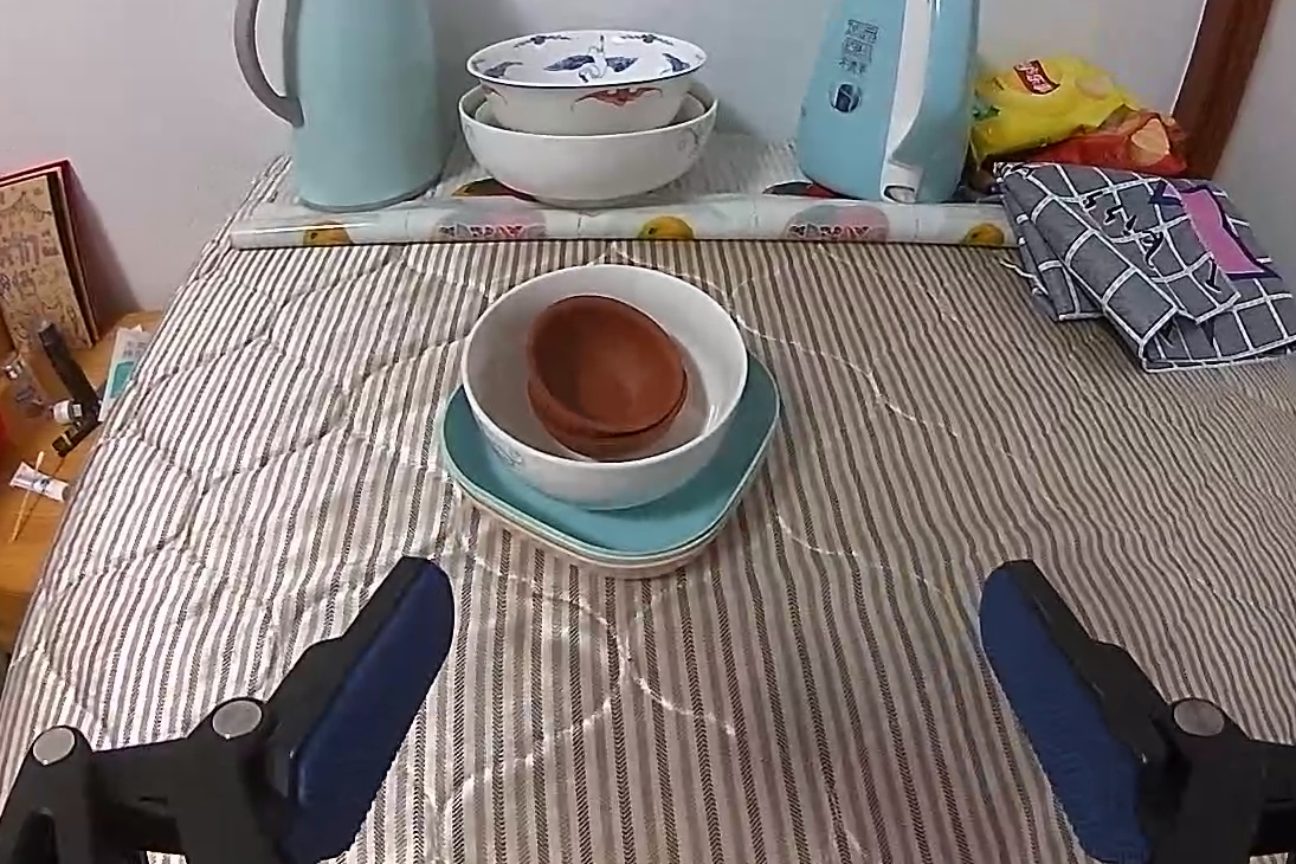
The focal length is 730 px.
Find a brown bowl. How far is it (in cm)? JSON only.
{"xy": [607, 376], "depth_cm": 32.8}
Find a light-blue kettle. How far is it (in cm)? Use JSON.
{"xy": [358, 94], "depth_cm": 45.4}
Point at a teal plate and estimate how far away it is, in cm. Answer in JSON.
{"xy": [666, 527], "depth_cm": 30.3}
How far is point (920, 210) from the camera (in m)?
0.530
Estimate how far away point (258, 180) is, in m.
0.542
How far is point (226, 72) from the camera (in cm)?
53.2
